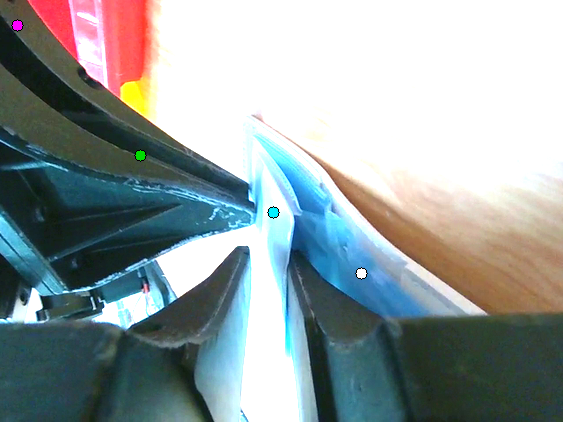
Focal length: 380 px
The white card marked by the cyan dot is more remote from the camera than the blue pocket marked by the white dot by 3 cm.
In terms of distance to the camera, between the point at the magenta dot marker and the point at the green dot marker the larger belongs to the point at the green dot marker.
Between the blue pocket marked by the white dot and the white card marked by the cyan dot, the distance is 4 cm.
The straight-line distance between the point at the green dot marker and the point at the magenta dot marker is 5 cm.
